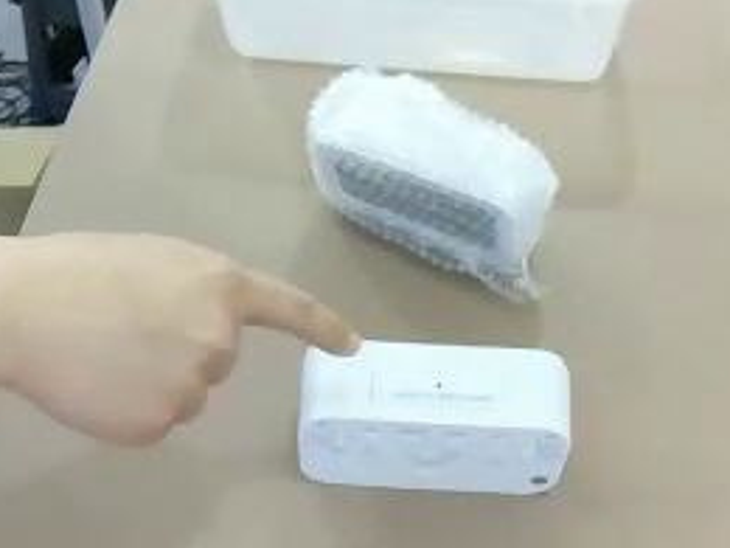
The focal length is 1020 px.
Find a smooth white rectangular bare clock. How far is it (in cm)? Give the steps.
Position in the image: (433, 417)
Endpoints: (298, 409), (567, 424)
Span in the image = sqrt((567 - 298)**2 + (424 - 409)**2) = 269 px
Actual span ~ 13.1 cm
Depth = focal length * actual span / span in the image = 1020 * 13.1 / 269 = 49.7 cm
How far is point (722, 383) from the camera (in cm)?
55.7
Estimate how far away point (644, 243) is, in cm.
62.6
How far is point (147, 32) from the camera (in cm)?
80.6
